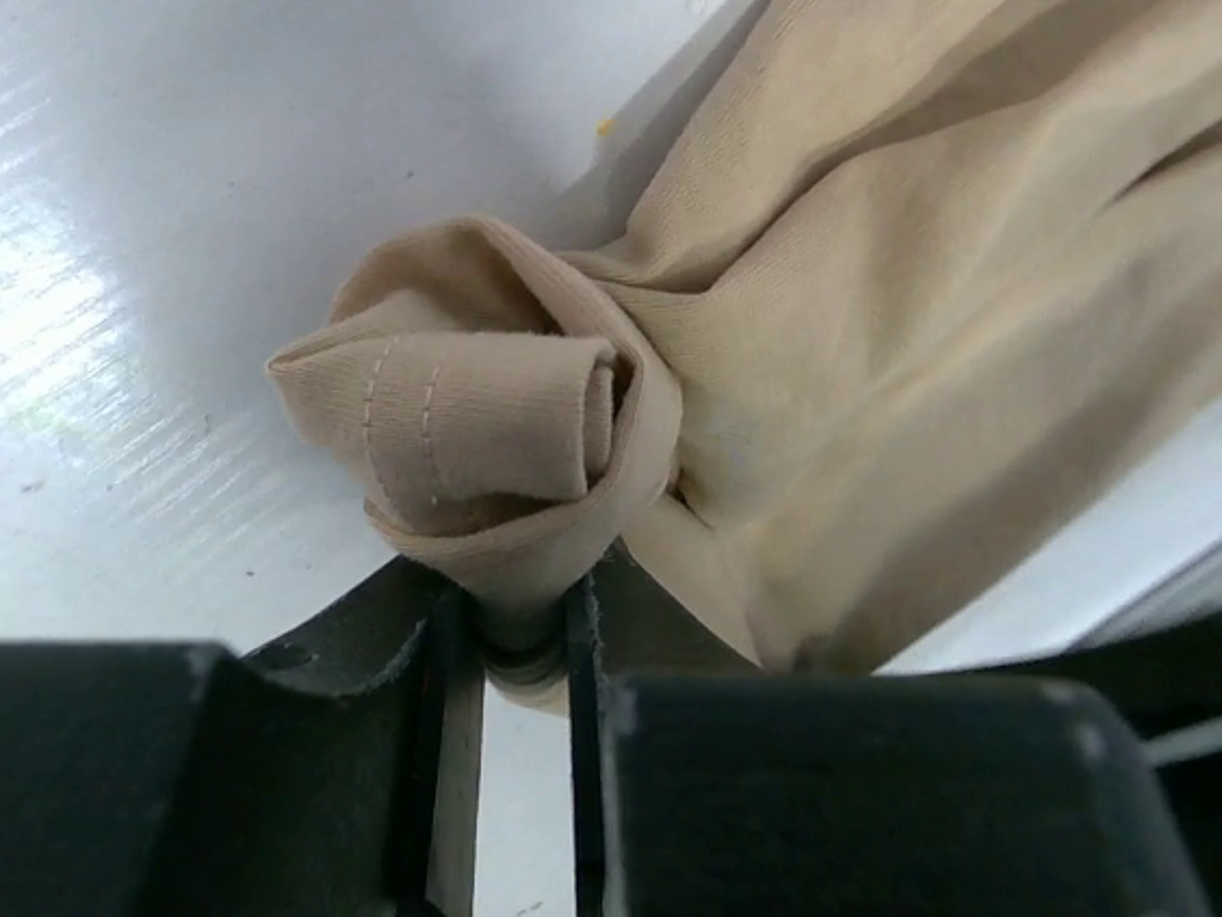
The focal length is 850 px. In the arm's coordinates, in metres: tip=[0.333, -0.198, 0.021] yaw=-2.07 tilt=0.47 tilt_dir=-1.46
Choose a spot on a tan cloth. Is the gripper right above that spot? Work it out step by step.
Tan cloth: at (941, 265)
Spot straight below the gripper: (514, 464)
Gap right in the picture: about 0.076 m
Gap up in the picture: about 0.034 m
Picture right, in the arm's axes = (cos(yaw), sin(yaw)) = (cos(-2.07), sin(-2.07)) = (-0.479, -0.878)
Picture up, in the arm's axes = (-sin(yaw), cos(yaw)) = (0.878, -0.479)
Move = gap right * picture right + gap up * picture up = 0.076 * (-0.479, -0.878) + 0.034 * (0.878, -0.479) = (-0.007, -0.083) m
Target = tip + move = (0.333, -0.198) + (-0.007, -0.083) = (0.326, -0.281) m
Distance to move = sqrt((-0.007)^2 + (-0.083)^2) = 0.083 m
Lined up (within 0.02 m)? 0.083 >= 0.02, so no
